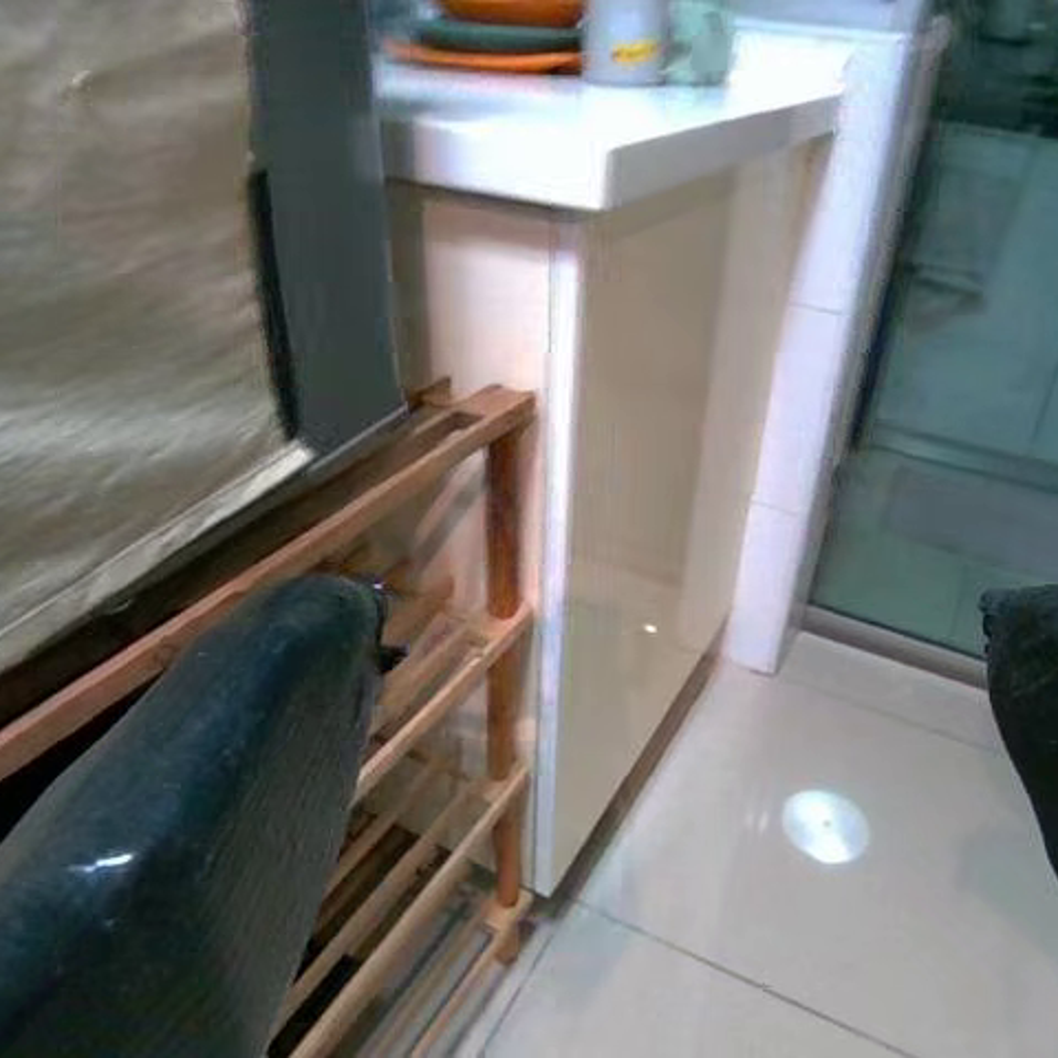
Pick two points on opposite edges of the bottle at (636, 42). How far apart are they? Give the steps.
Real size ≈ 7.6 cm
Endpoints: (585, 42), (666, 42)
Size in pixels = 666 - 585 = 81 px
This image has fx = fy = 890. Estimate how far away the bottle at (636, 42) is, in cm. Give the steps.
Distance = focal length * real size / size in pixels = 890 * 7.6 / 81 = 83.5 cm
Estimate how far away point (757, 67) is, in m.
0.930
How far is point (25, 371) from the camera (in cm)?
28.8
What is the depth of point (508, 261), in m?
0.564
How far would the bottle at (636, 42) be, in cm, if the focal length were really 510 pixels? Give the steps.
Distance = focal length * real size / size in pixels = 510 * 7.6 / 81 = 47.9 cm
